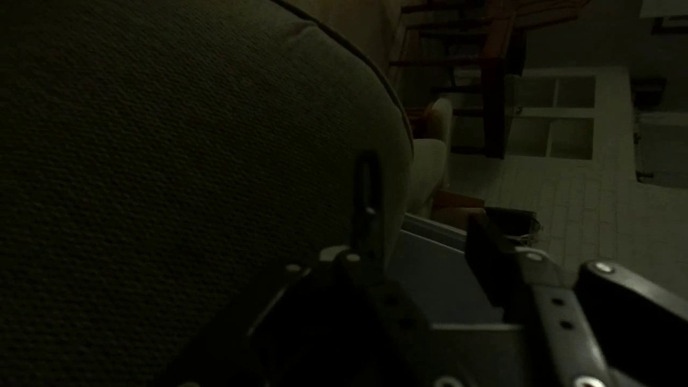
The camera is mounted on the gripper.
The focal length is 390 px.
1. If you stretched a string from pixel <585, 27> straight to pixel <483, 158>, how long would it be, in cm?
110.6 centimeters
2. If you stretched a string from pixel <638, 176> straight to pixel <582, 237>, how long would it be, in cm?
63.8 centimeters
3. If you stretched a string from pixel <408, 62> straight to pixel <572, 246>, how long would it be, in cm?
121.1 centimeters
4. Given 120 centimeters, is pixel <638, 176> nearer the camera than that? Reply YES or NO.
NO
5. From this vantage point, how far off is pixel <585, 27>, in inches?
99.4 inches
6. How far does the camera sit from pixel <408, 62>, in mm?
2034 millimeters
